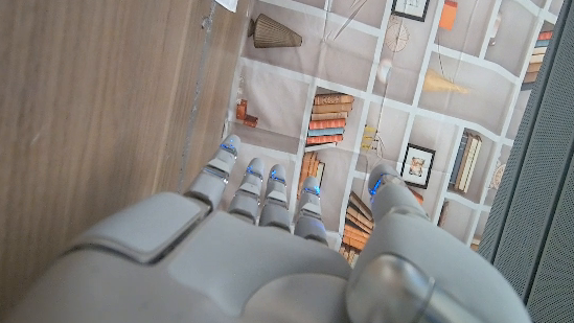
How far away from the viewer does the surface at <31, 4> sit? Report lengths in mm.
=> 104 mm
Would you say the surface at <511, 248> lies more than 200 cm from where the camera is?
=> nope
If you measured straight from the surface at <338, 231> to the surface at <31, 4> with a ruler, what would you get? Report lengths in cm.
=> 67.6 cm
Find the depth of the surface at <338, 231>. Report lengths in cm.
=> 67.4 cm
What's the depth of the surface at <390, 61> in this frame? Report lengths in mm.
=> 629 mm
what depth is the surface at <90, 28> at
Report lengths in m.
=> 0.136 m
